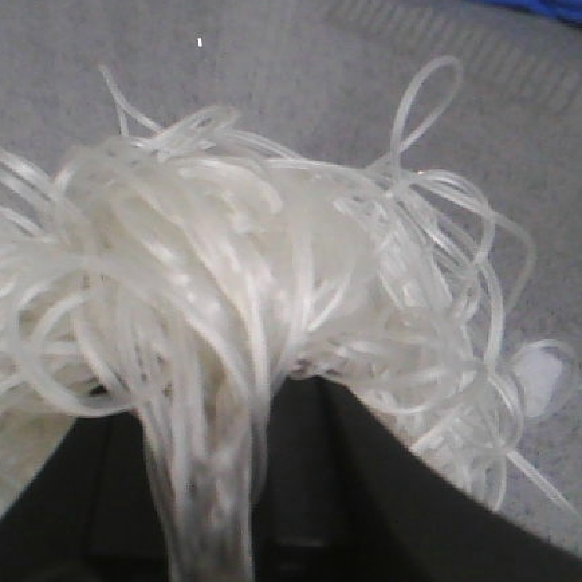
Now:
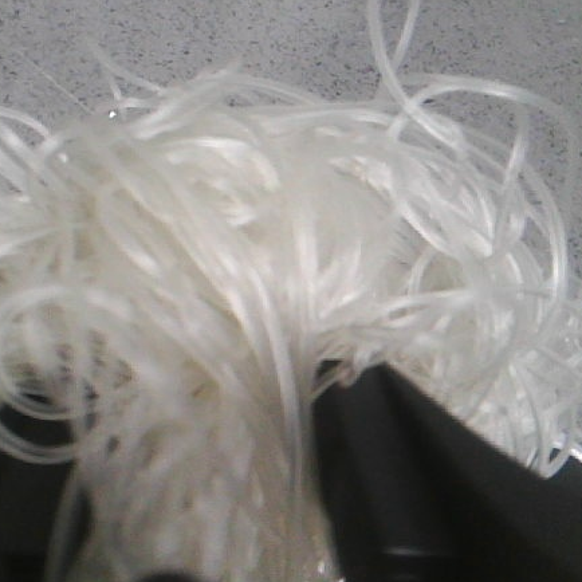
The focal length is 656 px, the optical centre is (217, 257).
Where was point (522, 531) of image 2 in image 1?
on the gripper
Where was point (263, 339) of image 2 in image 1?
moved
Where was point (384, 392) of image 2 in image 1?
on the gripper
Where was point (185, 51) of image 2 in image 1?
hidden
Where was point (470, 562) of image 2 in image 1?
on the gripper
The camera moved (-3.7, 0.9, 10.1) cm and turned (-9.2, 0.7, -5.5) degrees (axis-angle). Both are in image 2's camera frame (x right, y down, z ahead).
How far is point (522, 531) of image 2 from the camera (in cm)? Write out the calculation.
Match in image 1: it moves with the camera, so can't triangulate
Depth by eye ≈ 7.0 cm
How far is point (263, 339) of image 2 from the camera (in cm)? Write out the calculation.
Match in image 1: it moved, so can't triangulate
Depth by eye ≈ 10.3 cm
